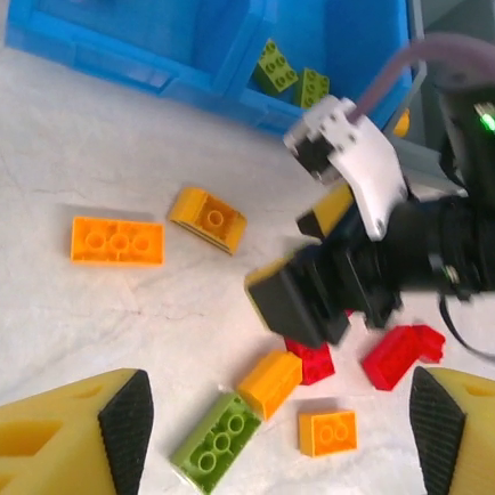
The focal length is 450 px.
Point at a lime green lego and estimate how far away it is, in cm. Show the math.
Position in the image: (275, 75)
Edge pixels: (256, 80), (285, 58)
Apparent size = √((285 - 256)² + (80 - 58)²) = 36 px
Physical size ≈ 3.7 cm
Depth = focal length × physical size / apparent size = 450 × 3.7 / 36 = 46.2 cm
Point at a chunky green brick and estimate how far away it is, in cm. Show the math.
Position in the image: (211, 448)
Edge pixels: (198, 425), (237, 457)
Apparent size = √((237 - 198)² + (457 - 425)²) = 50 px
Physical size ≈ 3.7 cm
Depth = focal length × physical size / apparent size = 450 × 3.7 / 50 = 33.3 cm
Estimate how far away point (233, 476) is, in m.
0.342
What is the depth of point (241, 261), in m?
0.390
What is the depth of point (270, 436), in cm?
36.6
